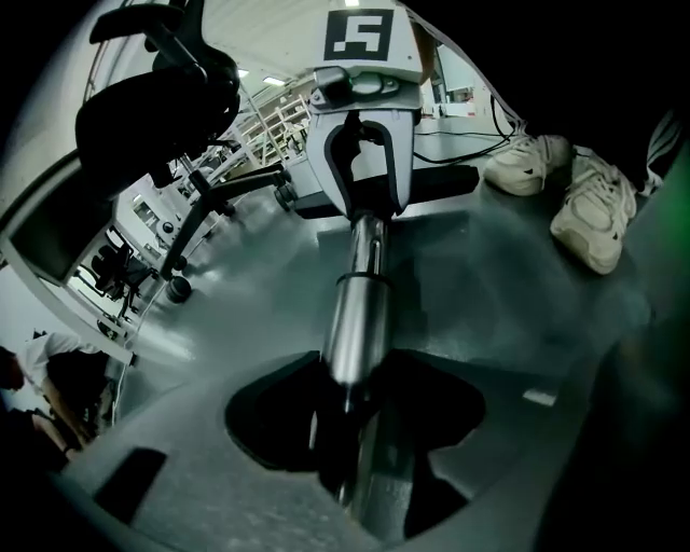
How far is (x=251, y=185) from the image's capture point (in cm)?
37.8

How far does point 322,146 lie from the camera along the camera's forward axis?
139 millimetres

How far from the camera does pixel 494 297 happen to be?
0.119m

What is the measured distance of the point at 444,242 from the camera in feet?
0.556

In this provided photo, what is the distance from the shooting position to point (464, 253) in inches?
5.98

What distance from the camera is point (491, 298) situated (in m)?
0.120

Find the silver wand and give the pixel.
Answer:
[361,314]

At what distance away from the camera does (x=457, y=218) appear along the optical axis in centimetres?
18.0

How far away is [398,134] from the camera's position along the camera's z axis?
0.392 feet
